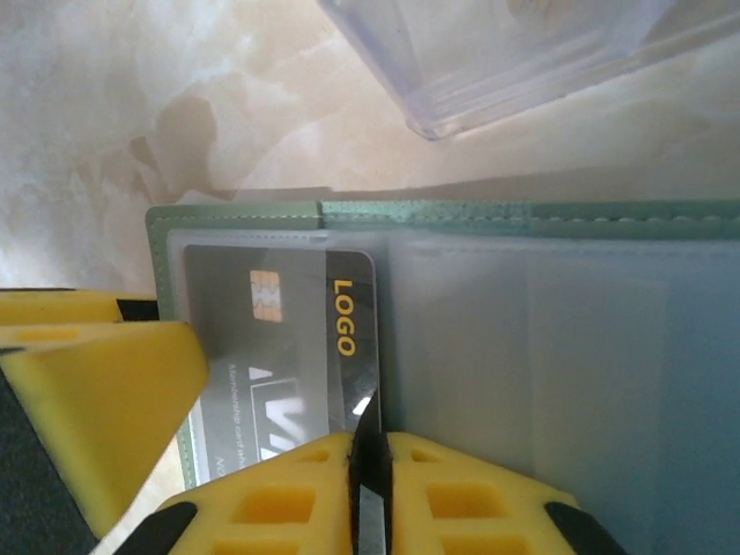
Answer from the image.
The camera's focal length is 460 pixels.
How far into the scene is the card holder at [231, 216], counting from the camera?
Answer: 102 millimeters
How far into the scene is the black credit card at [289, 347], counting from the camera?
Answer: 98 millimeters
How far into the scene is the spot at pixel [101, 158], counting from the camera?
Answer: 144 millimeters
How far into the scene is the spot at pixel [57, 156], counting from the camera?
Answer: 161 millimeters
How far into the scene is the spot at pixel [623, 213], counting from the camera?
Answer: 64 millimeters
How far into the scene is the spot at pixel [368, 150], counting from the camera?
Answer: 88 millimeters
